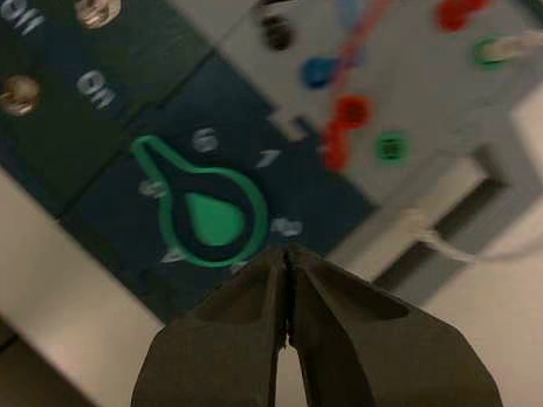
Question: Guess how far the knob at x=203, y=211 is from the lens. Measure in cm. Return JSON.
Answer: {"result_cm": 20.3}

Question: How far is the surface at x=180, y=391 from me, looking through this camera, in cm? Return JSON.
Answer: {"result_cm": 7.1}

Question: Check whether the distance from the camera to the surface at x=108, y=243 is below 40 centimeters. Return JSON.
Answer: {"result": true}

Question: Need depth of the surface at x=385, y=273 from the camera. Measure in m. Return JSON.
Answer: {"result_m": 0.243}

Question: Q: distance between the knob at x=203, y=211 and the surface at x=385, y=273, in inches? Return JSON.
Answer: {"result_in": 3.8}

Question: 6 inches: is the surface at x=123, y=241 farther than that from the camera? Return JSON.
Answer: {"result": true}

